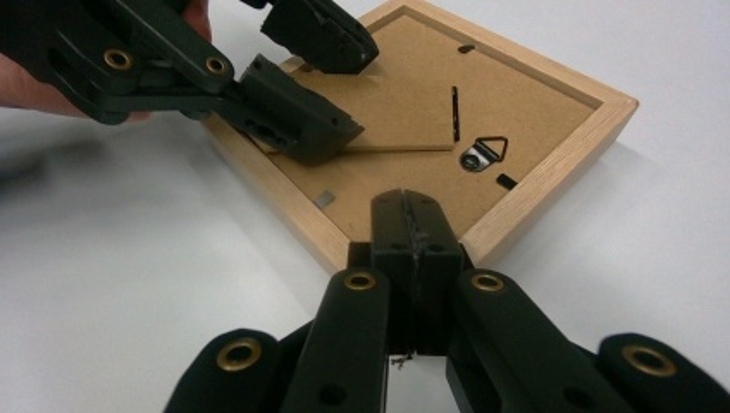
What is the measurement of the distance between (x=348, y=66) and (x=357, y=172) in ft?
0.163

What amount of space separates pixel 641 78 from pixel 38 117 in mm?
319

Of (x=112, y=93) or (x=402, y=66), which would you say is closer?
(x=112, y=93)

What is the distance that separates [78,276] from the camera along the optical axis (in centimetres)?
15.0

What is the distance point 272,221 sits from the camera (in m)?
0.156

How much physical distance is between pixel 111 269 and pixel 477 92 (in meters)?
0.164

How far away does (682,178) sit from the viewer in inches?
5.81

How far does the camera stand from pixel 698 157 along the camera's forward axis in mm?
152

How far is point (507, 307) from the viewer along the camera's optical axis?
2.32 inches

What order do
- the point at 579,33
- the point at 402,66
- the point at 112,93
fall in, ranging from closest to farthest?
the point at 112,93 → the point at 402,66 → the point at 579,33

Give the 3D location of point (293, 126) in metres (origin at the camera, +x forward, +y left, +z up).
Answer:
(0.119, 0.022, 0.025)

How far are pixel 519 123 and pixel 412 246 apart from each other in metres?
0.090

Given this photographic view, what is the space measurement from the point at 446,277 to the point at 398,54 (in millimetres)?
126

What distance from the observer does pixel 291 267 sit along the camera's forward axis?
0.470 feet

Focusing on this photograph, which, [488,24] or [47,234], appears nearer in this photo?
[47,234]

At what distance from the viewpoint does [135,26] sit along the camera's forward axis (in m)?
0.090

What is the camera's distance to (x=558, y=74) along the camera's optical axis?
0.143 metres

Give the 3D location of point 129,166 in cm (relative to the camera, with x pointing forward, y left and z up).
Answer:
(18.1, 11.4, 2.0)

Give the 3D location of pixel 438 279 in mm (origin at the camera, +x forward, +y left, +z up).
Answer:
(69, -14, -14)

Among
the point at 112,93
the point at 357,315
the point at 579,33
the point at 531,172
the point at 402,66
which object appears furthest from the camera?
the point at 579,33

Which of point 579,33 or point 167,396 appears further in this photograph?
point 579,33

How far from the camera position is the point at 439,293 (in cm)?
7.0

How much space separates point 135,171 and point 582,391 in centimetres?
19.6
